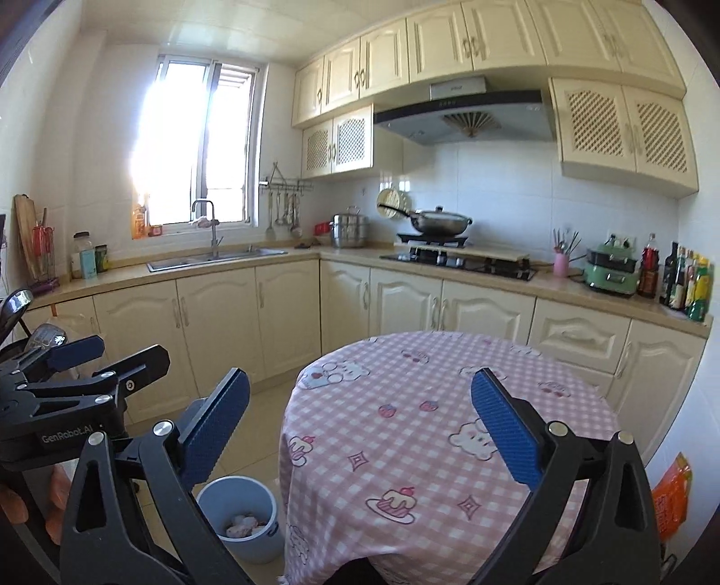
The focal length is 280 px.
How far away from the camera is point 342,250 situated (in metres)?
1.738

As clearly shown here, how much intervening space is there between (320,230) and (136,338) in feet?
5.106

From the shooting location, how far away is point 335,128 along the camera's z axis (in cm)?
175.2

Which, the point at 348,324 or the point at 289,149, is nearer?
the point at 348,324

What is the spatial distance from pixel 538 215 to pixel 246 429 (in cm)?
190.4

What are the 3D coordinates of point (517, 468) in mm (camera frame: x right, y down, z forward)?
(54, 60, 69)

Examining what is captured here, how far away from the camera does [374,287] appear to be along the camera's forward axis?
1.414m

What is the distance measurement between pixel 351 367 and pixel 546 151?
4.988ft

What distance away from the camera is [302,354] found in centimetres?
170.7

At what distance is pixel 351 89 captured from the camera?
1.438 metres

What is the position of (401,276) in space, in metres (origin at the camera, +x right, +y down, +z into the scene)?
(0.195, -0.076, 1.287)

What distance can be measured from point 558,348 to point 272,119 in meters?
2.305

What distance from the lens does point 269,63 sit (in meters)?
1.586

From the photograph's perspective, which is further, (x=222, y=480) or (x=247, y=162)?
(x=247, y=162)

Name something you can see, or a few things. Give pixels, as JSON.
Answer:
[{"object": "orange packet", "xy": [671, 495]}, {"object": "bin", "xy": [252, 547]}]

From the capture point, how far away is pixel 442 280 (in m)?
1.143

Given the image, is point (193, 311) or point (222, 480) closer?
point (222, 480)

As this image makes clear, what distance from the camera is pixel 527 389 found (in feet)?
1.364
